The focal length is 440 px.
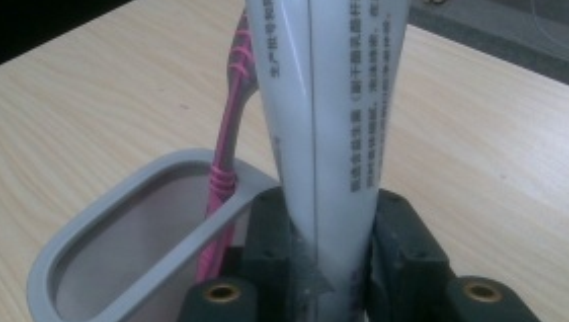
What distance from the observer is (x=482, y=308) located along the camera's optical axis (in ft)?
0.214

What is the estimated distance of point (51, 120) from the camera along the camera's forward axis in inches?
13.70

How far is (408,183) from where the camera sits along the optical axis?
0.280 m

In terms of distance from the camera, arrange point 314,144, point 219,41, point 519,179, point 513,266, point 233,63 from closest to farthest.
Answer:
point 314,144 < point 233,63 < point 513,266 < point 519,179 < point 219,41

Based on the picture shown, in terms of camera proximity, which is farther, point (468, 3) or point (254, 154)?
point (468, 3)

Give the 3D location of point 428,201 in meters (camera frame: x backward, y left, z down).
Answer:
(-0.270, -0.089, 0.025)

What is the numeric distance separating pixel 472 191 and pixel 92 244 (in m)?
0.224

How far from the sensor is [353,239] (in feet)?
0.276

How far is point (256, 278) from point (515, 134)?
284 millimetres

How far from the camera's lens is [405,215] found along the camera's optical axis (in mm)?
89

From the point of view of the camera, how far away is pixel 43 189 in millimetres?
300

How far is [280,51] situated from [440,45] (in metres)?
0.339

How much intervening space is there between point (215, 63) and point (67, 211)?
174mm

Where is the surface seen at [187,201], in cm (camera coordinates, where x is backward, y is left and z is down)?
(-15.7, 3.5, 1.5)

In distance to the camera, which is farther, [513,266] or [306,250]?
[513,266]

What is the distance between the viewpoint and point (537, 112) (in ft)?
1.036

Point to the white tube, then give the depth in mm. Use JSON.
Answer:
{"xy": [324, 132], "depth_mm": 78}

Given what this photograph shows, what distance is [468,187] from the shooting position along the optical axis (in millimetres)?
275

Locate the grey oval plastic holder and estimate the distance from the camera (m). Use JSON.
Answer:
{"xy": [73, 252], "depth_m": 0.132}
